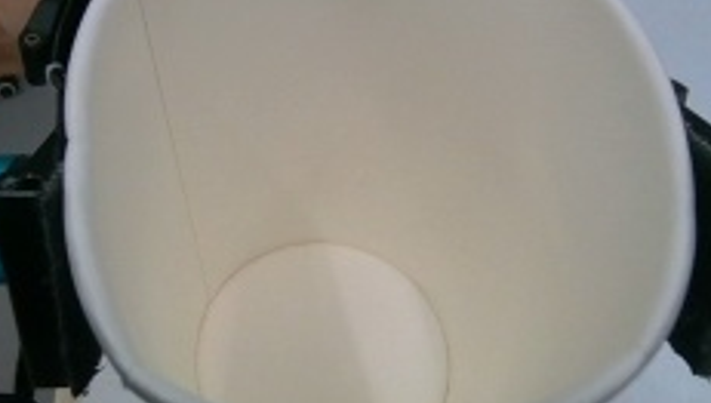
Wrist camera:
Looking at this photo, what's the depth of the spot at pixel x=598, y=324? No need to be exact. around 0.09 metres
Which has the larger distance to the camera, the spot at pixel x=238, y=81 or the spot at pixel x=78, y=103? the spot at pixel x=238, y=81
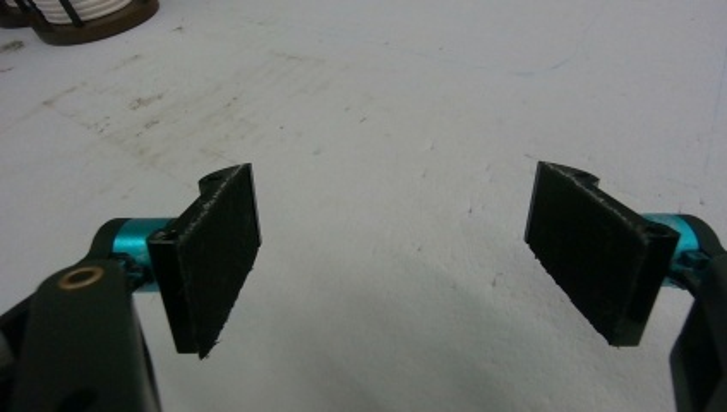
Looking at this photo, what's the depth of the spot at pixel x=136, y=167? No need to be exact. around 0.19 metres
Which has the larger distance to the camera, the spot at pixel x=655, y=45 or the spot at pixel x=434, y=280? the spot at pixel x=655, y=45
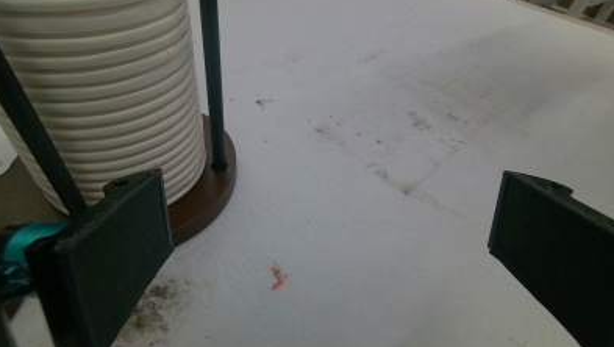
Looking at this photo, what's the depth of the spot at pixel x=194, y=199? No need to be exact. around 0.15 metres
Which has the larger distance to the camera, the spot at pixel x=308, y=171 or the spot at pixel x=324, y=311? the spot at pixel x=308, y=171
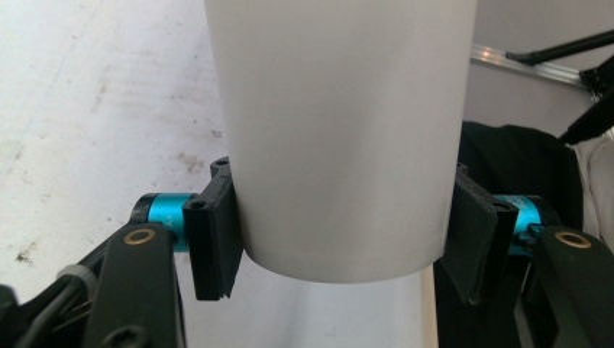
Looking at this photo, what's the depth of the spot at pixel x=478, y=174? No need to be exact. around 0.40 metres
